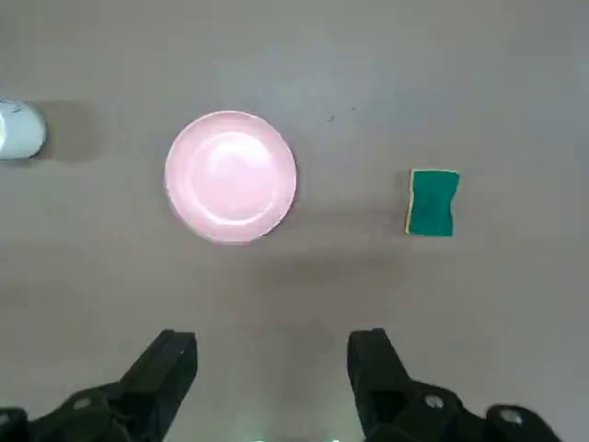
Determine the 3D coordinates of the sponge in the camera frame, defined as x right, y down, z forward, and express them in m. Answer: 0.207, -0.056, 0.542
